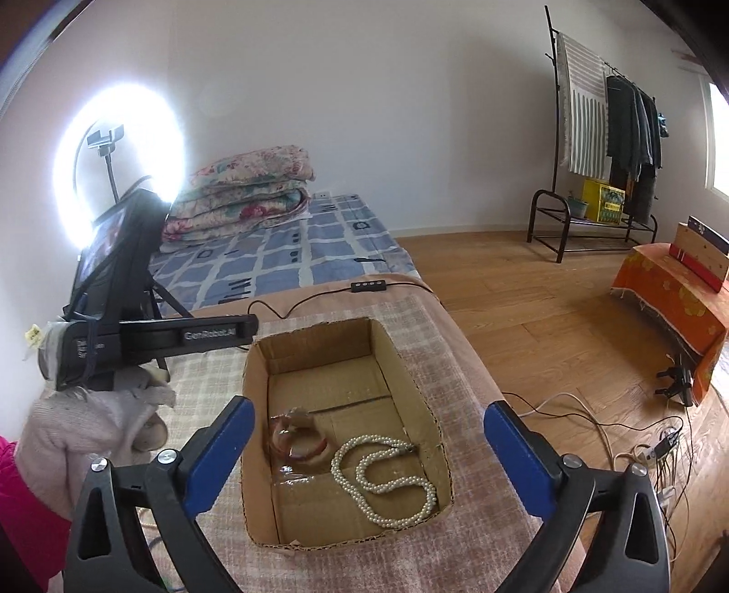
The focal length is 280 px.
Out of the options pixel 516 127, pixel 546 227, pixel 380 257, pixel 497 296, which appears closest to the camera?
pixel 380 257

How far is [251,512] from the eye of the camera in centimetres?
17.7

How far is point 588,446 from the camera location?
0.506 m

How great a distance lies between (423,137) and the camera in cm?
136.2

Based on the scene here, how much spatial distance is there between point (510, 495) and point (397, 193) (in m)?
1.617

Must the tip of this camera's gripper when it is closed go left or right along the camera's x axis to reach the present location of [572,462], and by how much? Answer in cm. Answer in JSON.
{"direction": "right", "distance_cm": 6.1}

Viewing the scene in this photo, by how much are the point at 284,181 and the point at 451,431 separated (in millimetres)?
1019

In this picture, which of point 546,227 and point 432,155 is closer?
point 432,155

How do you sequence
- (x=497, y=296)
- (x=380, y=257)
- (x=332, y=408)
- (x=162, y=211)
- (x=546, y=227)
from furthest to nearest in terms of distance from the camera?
(x=546, y=227) > (x=497, y=296) > (x=380, y=257) > (x=332, y=408) > (x=162, y=211)

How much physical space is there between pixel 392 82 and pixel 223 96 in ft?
3.053

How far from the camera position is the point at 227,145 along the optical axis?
3.894ft

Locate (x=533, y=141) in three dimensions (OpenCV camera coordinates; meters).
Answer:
(1.151, -1.209, 1.399)

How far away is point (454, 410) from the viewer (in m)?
0.300

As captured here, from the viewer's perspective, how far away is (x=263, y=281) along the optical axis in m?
0.661

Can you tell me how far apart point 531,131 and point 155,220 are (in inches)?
83.98

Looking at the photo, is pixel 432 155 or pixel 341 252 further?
pixel 432 155

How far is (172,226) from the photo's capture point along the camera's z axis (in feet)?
2.998

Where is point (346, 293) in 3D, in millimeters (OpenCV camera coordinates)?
(-40, -46, 544)

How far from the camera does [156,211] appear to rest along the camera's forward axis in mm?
121

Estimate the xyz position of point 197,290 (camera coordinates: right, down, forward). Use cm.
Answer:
(-45.5, -7.1, 65.6)

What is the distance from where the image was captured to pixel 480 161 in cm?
147.6

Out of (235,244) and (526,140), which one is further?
(526,140)

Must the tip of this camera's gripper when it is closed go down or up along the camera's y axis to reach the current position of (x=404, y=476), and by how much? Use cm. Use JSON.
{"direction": "down", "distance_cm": 12.0}

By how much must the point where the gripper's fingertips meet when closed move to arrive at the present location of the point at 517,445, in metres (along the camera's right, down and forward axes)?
(0.048, 0.006, -0.054)

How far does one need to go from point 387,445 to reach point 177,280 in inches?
31.07

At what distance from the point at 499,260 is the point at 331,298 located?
3.929ft

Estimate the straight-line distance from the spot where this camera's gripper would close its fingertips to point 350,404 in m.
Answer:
0.210
